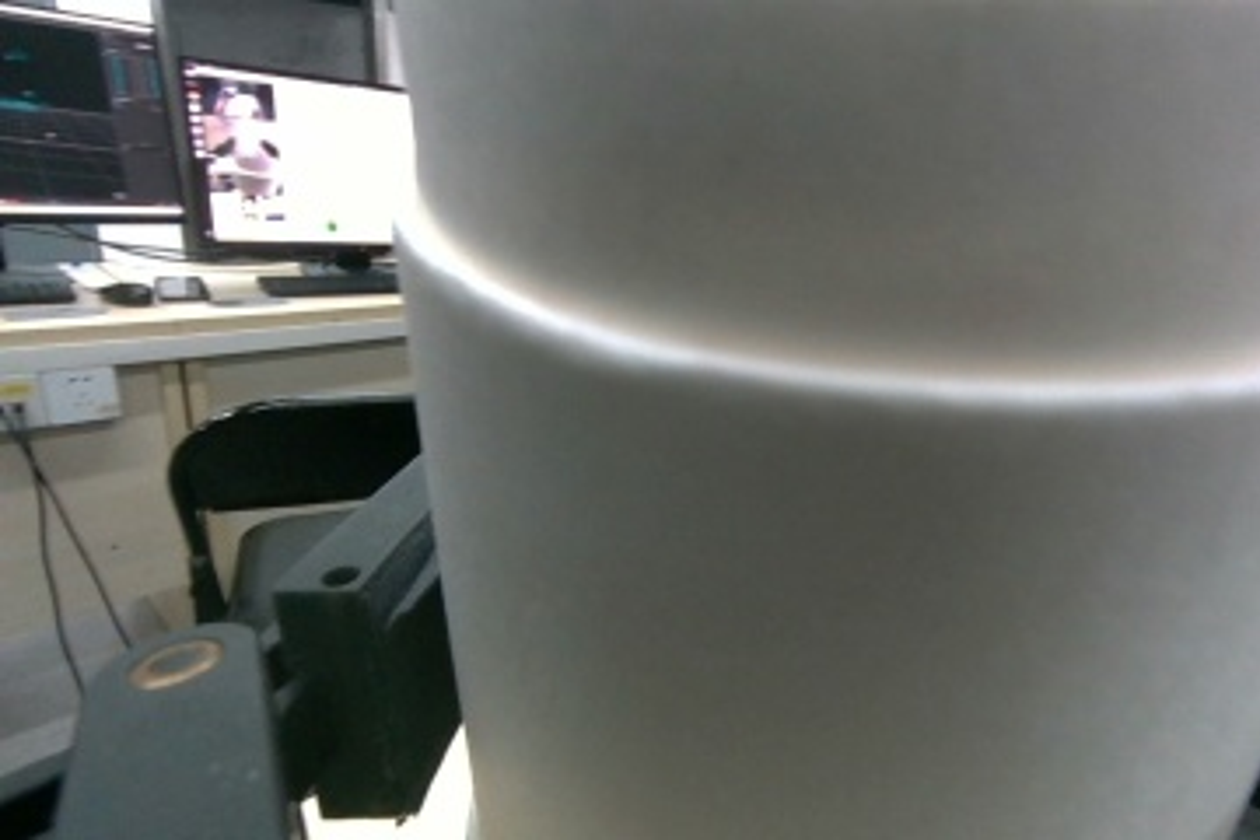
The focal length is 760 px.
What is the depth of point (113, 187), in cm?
141.9
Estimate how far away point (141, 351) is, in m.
1.22
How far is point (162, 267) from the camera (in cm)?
153.6
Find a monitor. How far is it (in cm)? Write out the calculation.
Pixel: (295, 138)
Edges: (288, 257), (296, 75)
Span in pixels = sqrt((296 - 288)**2 + (257 - 75)**2) = 182 px
Physical span ~ 37.2 cm
Depth = focal length * physical span / span in pixels = 760 * 37.2 / 182 = 155.3 cm
